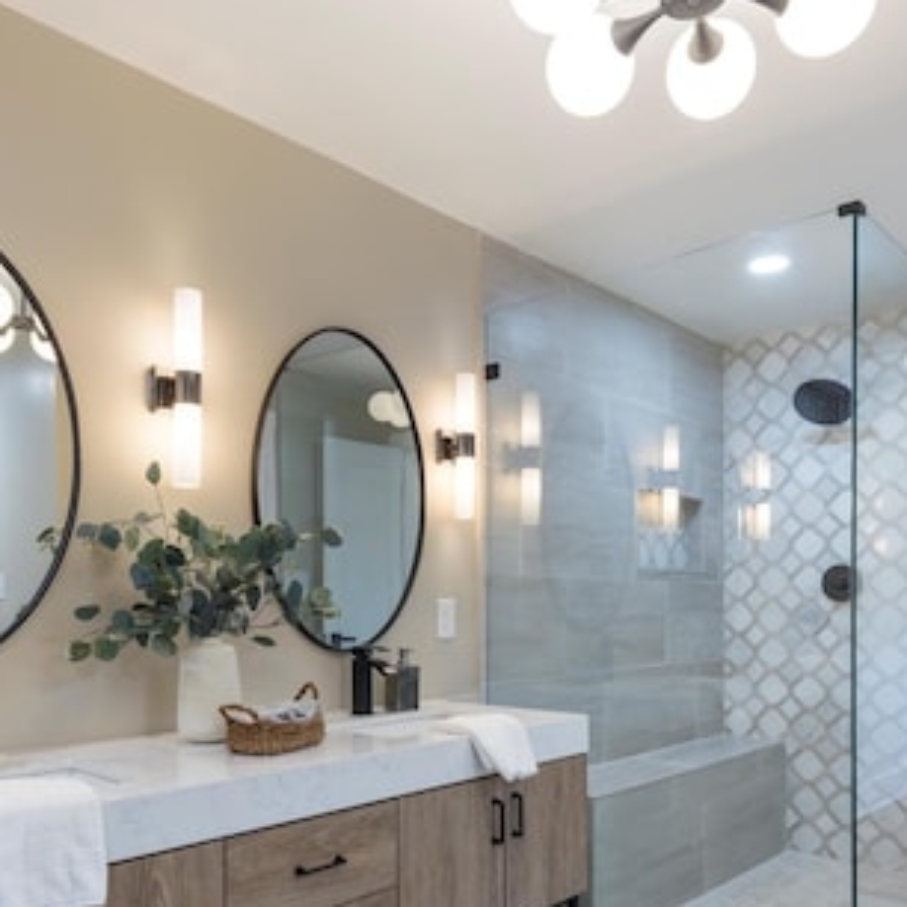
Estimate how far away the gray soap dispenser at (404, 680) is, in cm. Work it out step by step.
Edges: (402, 647), (401, 711)
True size ≈ 19.6 cm
Size in the image = √((402 - 401)² + (711 - 647)²) = 64 px
Focal length ≈ 870 px
Depth = focal length × true size / size in the image = 870 × 19.6 / 64 = 266.4 cm
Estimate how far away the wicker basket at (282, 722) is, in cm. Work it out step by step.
Edges: (223, 740), (323, 713)
True size ≈ 23.3 cm
Size in the image = √((323 - 223)² + (740 - 713)²) = 104 px
Depth = focal length × true size / size in the image = 870 × 23.3 / 104 = 194.9 cm
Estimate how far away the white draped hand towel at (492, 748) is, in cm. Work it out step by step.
Edges: (462, 713), (529, 778)
True size ≈ 23.6 cm
Size in the image = √((529 - 462)² + (778 - 713)²) = 93 px
Depth = focal length × true size / size in the image = 870 × 23.6 / 93 = 220.8 cm
